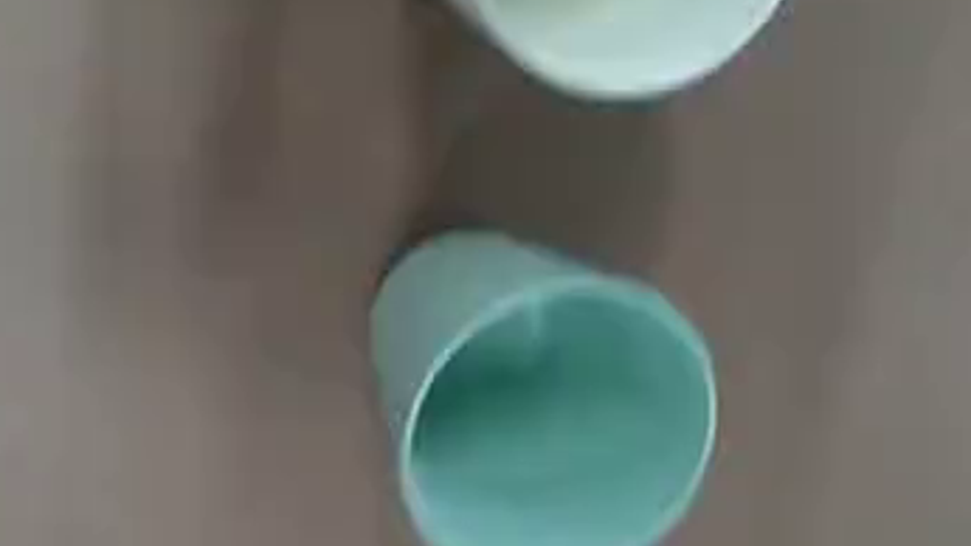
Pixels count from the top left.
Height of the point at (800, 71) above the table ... 0 centimetres.
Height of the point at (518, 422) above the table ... 3 centimetres.
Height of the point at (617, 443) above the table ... 6 centimetres.
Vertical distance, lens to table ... 29 centimetres.
